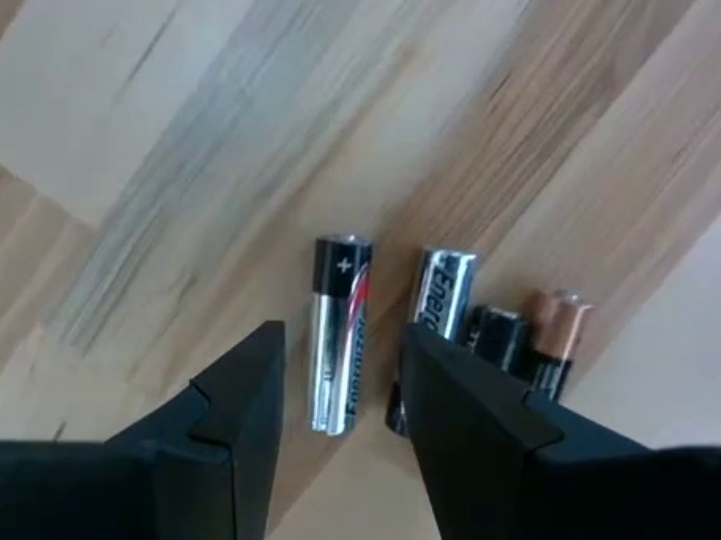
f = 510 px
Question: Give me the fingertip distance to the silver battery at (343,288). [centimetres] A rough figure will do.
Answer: 2 centimetres

